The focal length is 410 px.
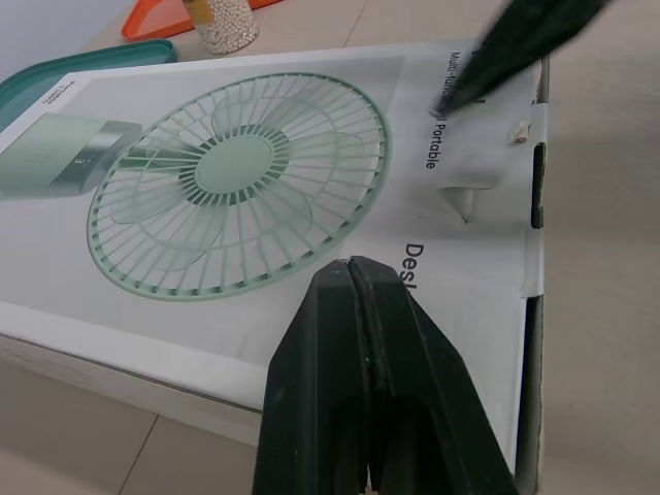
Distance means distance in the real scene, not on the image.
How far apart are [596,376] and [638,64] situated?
215 mm

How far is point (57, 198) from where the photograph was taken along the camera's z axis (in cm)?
16.8

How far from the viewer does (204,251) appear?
5.15 inches

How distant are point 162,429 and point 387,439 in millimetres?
162

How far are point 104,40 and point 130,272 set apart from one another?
1.903 feet

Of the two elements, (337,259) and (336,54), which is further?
(336,54)

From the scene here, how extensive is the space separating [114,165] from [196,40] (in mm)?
349

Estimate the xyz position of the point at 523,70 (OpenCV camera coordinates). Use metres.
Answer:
(0.052, -0.047, 0.110)

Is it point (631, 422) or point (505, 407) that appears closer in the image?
point (505, 407)

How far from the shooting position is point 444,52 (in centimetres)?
16.7

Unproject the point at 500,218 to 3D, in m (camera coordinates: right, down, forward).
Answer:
(0.047, -0.007, 0.114)

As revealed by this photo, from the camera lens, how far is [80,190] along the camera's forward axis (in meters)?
0.167

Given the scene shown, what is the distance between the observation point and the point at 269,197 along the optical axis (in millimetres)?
140

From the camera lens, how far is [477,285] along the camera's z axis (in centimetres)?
10.3

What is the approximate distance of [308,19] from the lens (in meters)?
0.424

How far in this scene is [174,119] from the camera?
185mm

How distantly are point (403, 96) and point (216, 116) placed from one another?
0.081 m

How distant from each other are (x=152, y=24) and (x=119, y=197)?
504mm

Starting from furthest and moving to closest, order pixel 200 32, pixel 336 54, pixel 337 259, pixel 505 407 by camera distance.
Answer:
1. pixel 200 32
2. pixel 336 54
3. pixel 337 259
4. pixel 505 407

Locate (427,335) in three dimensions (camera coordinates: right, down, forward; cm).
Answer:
(1.7, 1.6, 7.1)

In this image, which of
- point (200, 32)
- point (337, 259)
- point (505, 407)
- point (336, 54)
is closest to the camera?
point (505, 407)

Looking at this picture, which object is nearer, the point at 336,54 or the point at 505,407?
the point at 505,407

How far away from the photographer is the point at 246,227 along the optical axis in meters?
0.133
